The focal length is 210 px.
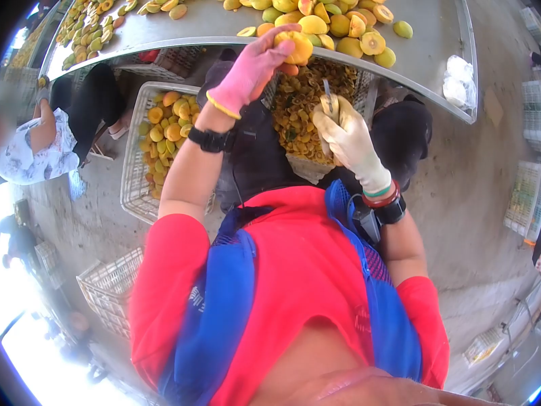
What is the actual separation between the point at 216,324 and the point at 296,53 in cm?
35.1

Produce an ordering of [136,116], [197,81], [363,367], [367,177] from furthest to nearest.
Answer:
1. [197,81]
2. [136,116]
3. [367,177]
4. [363,367]

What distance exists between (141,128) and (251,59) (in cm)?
69.1

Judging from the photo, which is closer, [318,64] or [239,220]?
[239,220]

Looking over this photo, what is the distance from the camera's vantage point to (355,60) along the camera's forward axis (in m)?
0.35

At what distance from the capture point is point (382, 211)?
297 millimetres

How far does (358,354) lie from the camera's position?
14.5 cm

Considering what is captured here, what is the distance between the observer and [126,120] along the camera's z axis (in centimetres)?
84.1

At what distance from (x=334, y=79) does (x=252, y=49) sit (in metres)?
0.64

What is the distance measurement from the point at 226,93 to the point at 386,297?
346mm

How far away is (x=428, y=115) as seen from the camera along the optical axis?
0.33 meters

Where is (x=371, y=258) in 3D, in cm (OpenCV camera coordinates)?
(14.7, 8.2, 27.1)

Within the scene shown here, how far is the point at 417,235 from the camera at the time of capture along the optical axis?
11.75 inches

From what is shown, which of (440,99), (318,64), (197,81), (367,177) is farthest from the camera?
(197,81)

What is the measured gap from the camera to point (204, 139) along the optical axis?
0.29m

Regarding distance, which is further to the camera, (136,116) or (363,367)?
(136,116)

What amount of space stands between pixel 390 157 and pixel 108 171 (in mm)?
1465

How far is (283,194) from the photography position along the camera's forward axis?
0.44 metres

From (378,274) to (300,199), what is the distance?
0.747 feet

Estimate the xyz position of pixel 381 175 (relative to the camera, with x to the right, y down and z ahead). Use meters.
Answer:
(0.161, -0.040, 0.268)

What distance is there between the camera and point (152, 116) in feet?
2.21

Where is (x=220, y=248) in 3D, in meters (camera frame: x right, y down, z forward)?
(-0.061, 0.055, 0.243)

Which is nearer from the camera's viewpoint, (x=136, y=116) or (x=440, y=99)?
(x=440, y=99)
